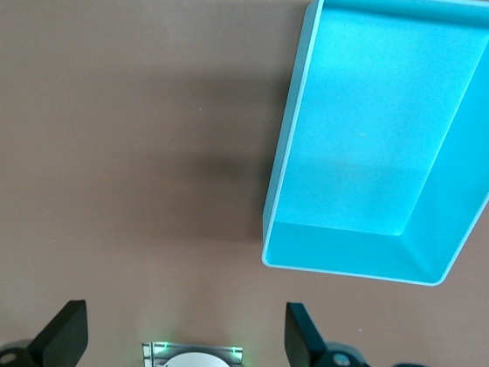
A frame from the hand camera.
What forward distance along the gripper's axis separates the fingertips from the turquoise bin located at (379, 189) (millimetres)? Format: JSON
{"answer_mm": 328}

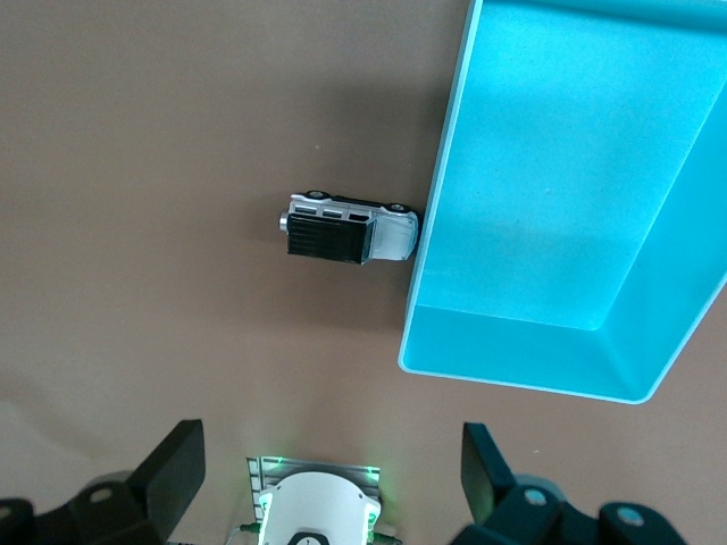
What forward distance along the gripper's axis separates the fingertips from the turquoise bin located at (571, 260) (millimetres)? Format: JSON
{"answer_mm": 290}

